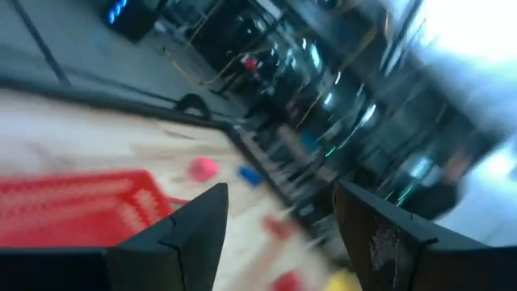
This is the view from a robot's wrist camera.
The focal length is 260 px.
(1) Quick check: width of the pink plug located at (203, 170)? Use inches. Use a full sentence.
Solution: Measured across, the pink plug located at (203, 170) comes to 2.1 inches.
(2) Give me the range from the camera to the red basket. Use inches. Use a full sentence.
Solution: In this image, the depth of the red basket is roughly 9.7 inches.
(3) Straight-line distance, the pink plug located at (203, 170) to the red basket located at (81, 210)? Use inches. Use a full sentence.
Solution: The pink plug located at (203, 170) and the red basket located at (81, 210) are 9.4 inches apart.
